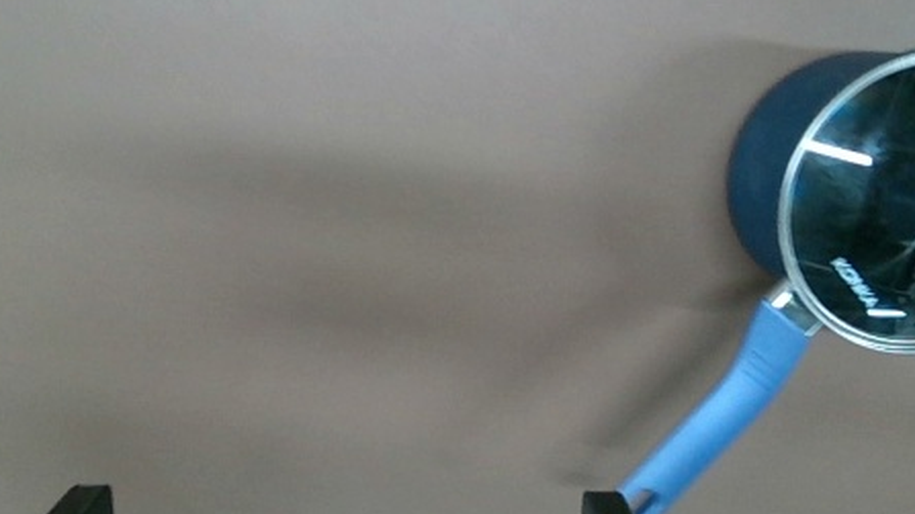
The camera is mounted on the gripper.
**Question:** To move the handle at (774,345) toward the middle of the image, do I slide it right or left?
**Answer:** Left.

**Question:** To line up the gripper with the handle, which way, right or left, should the handle be moved in the camera's view?
**Answer:** Left.

